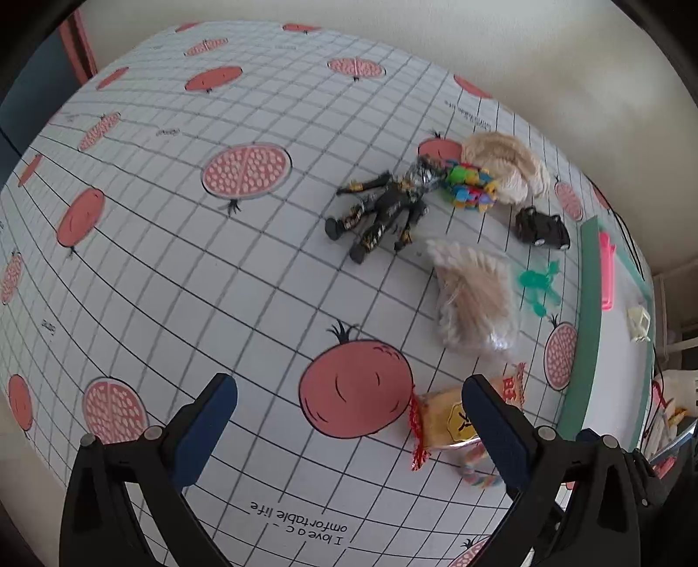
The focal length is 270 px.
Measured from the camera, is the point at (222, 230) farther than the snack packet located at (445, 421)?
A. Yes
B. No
A. Yes
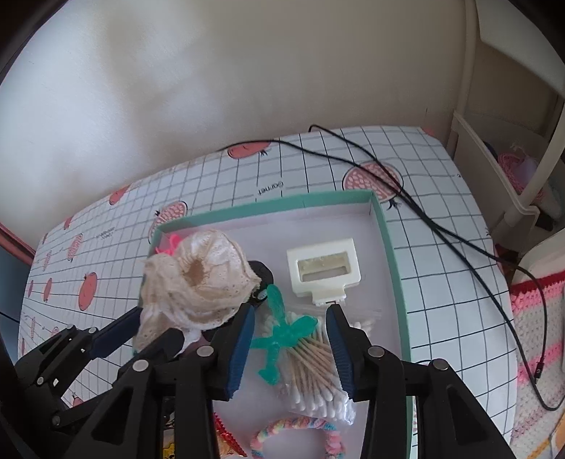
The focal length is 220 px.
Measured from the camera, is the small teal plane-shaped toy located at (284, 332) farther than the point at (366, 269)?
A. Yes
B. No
B. No
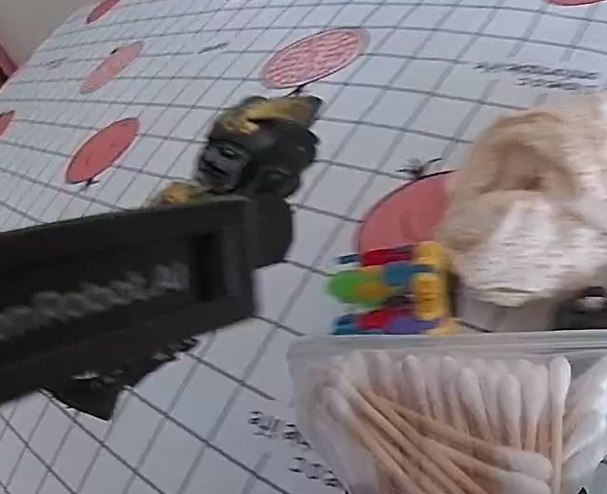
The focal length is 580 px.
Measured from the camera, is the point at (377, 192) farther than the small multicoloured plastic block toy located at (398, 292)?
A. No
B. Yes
B. Yes
